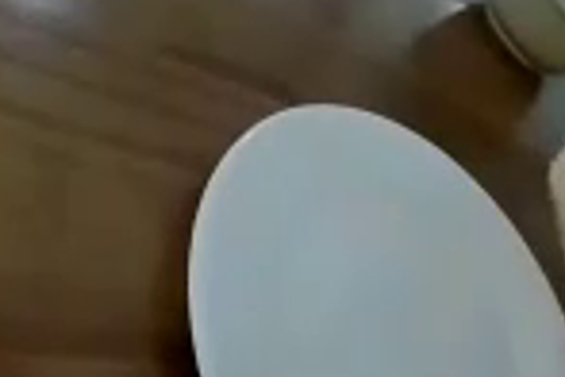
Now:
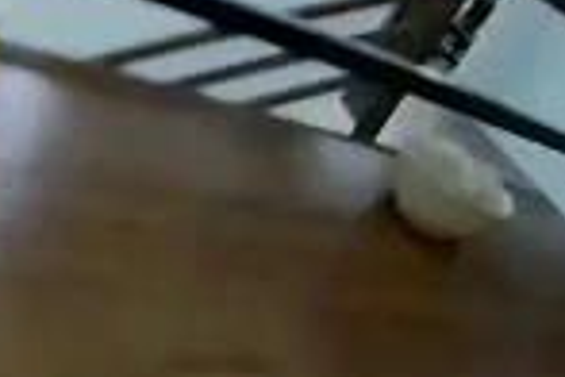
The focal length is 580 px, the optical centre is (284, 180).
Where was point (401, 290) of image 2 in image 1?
[482, 99]
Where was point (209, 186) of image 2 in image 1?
out of view
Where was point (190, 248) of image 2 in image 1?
out of view
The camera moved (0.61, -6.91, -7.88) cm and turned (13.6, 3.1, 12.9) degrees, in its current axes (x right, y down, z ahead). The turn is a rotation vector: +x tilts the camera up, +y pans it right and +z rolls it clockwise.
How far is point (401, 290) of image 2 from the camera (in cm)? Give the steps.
In image 1: (482, 99)
Lens distortion: too large to triangulate
Depth by eye ~ 40.2 cm
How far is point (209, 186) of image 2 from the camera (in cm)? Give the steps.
In image 1: out of view, so can't triangulate
Depth by eye ~ 39.3 cm
